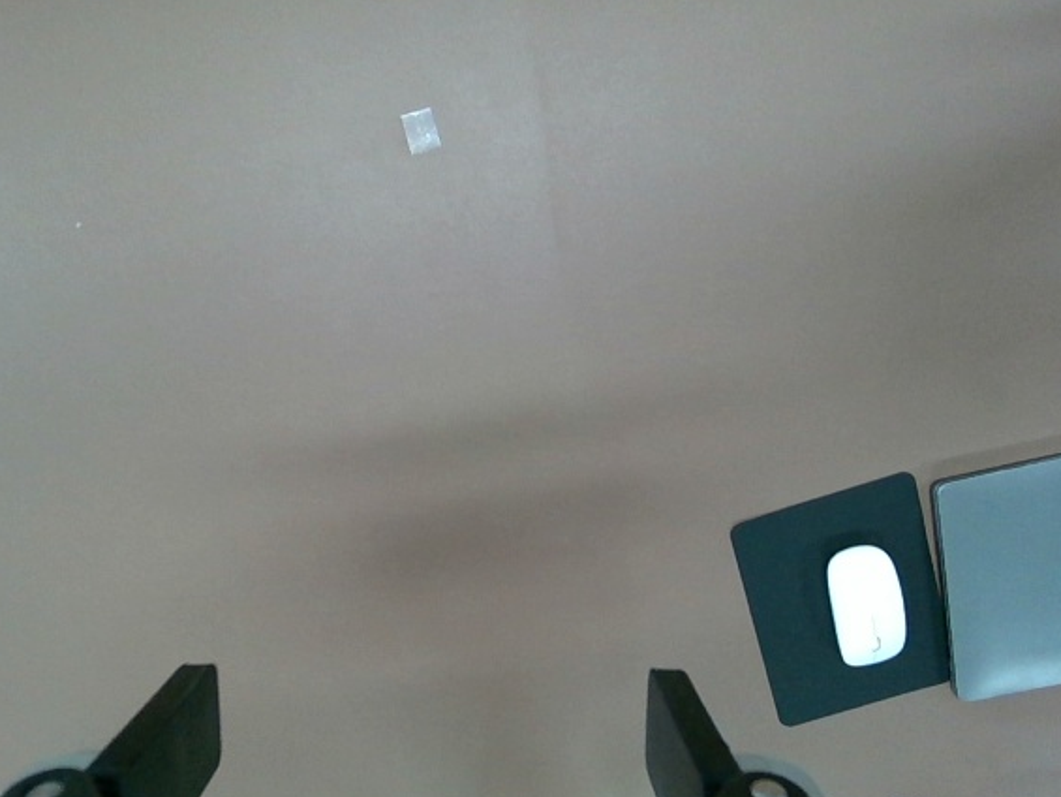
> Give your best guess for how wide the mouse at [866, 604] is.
5.8 centimeters
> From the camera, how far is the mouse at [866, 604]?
62.0 centimeters
